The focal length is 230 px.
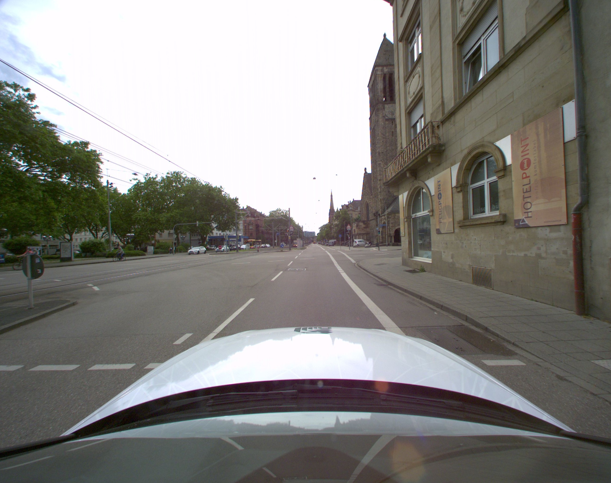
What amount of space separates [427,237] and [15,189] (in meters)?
32.6

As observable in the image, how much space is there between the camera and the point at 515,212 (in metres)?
5.37

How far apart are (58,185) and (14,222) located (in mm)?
45808

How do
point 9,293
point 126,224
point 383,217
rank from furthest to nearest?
point 126,224 → point 383,217 → point 9,293

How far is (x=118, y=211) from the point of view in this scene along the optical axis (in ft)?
208

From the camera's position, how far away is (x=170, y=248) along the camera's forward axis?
44.8 m

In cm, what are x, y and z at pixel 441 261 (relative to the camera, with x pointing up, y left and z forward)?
(-80, -498, 865)

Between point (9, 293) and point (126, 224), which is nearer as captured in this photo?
point (9, 293)

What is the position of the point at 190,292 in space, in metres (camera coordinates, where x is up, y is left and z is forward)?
(-1.68, 3.84, 7.38)

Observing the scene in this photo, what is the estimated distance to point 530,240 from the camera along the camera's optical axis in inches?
199

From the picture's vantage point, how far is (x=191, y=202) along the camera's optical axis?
5894 centimetres

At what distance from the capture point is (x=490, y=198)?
650 cm

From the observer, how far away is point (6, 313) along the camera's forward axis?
5.12 m

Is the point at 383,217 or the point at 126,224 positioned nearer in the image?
the point at 383,217

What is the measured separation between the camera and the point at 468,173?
7263 millimetres

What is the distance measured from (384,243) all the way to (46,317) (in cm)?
4663

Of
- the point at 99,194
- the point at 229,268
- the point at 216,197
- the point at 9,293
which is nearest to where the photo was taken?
the point at 9,293

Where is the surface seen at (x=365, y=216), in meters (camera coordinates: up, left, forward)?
(7.12, -16.92, 68.76)

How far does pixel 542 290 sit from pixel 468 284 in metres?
2.04

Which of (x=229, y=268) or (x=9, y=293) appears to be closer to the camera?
(x=9, y=293)

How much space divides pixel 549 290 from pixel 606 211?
5.80ft

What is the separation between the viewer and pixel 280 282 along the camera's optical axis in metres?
8.89

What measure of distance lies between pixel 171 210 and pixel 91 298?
6219 cm
